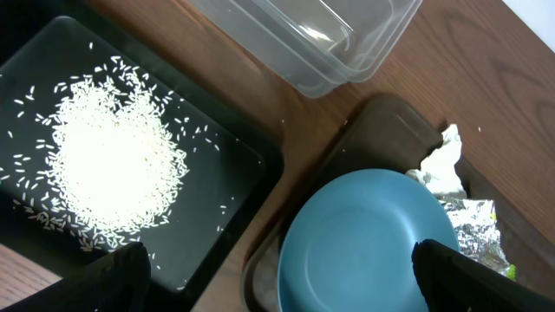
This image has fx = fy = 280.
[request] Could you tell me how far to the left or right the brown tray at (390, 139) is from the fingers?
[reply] 0.137 m right
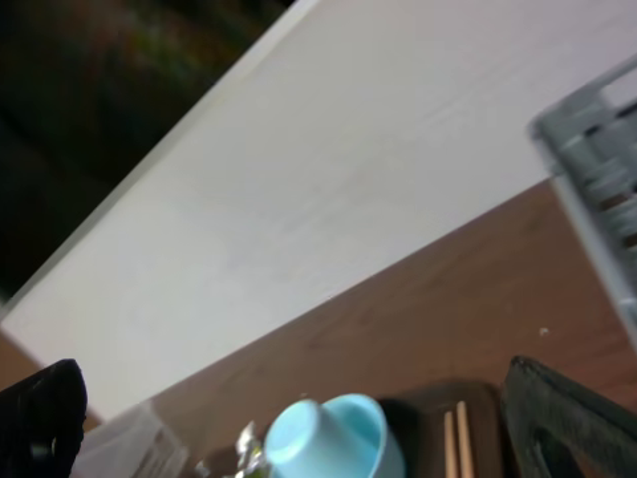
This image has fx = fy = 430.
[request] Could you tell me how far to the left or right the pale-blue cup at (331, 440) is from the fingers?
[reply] 0.034 m right
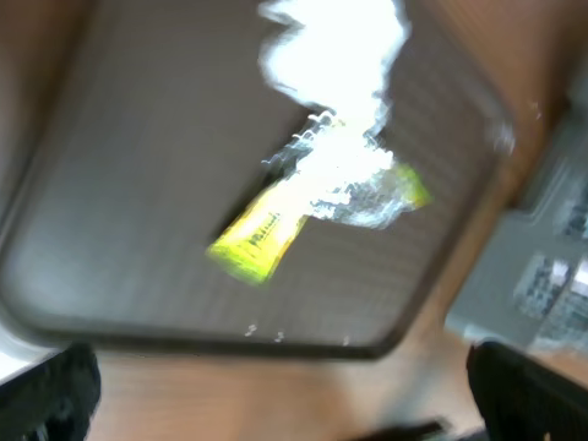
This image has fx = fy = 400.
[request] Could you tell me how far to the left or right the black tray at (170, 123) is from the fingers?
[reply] 0.063 m left
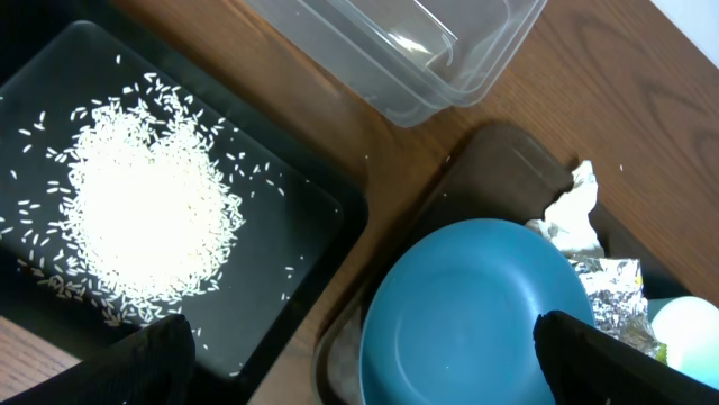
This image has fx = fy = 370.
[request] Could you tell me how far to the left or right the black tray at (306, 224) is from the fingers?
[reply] 0.044 m left
